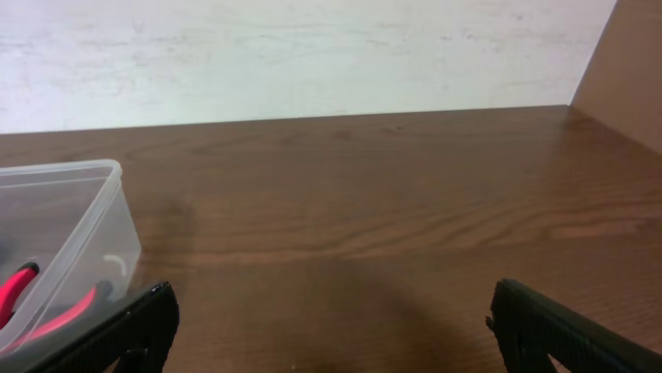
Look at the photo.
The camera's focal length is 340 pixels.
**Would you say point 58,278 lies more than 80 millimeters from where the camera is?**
Yep

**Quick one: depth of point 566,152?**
Approx. 49.4 centimeters

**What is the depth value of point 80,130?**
Approx. 57.5 centimeters

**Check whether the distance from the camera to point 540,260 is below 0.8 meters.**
Yep

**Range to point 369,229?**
Approx. 36.3 centimeters

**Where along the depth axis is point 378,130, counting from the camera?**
Approx. 55.9 centimeters

